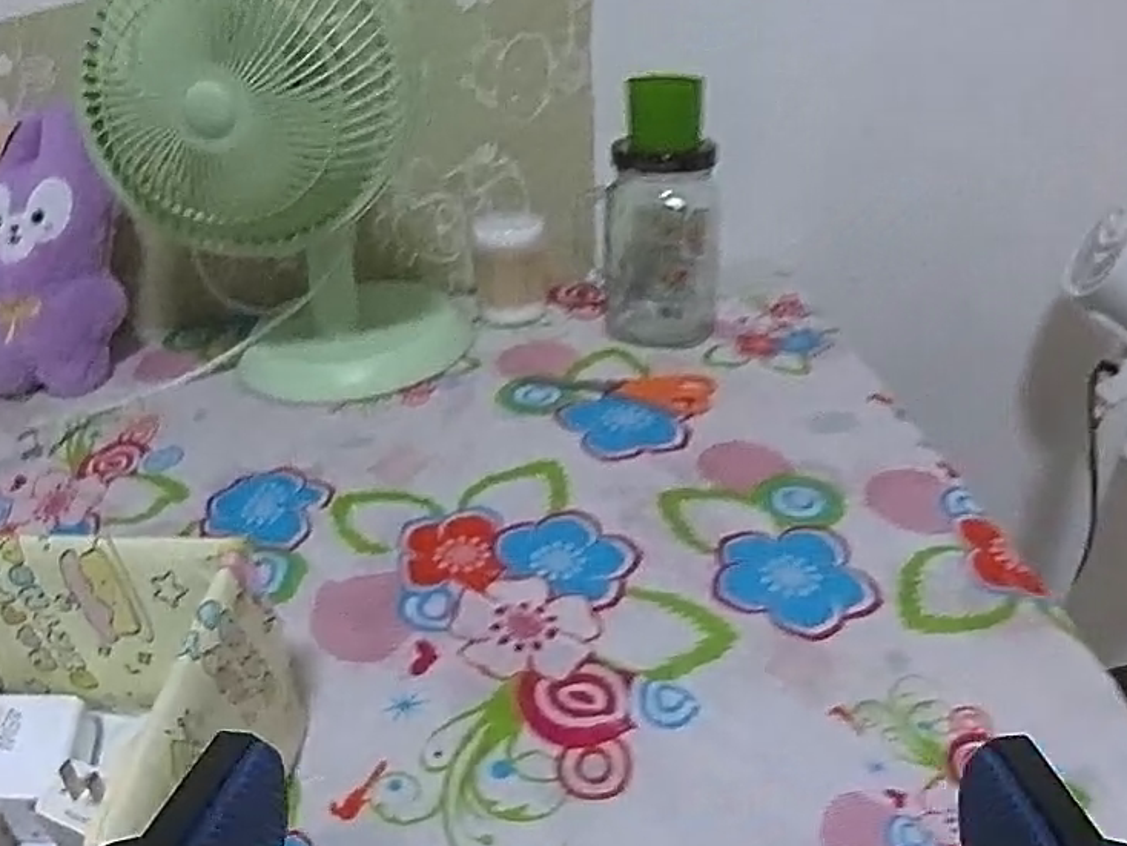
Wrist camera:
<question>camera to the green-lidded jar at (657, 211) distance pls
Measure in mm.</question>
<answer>613 millimeters</answer>
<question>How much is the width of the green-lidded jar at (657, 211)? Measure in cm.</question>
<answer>7.5 centimeters</answer>
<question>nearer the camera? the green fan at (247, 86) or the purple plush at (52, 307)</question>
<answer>The green fan</answer>
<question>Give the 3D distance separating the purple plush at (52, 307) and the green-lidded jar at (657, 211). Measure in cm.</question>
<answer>44.3 centimeters</answer>
